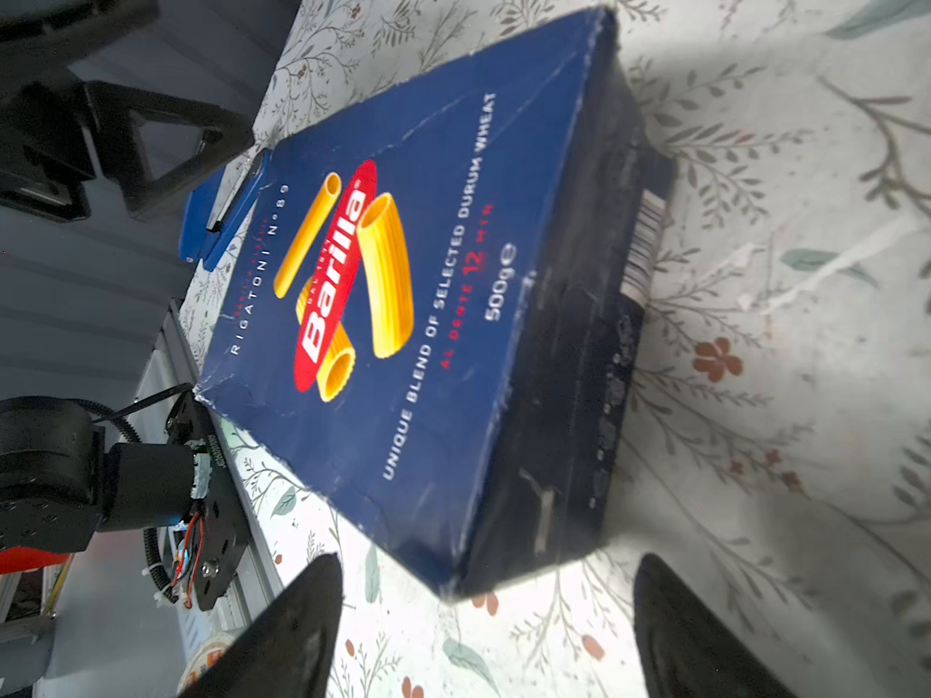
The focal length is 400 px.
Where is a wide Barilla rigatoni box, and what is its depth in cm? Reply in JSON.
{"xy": [422, 355], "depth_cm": 10.9}
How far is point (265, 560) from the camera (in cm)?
27.2
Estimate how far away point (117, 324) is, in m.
0.527
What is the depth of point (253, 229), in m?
0.214
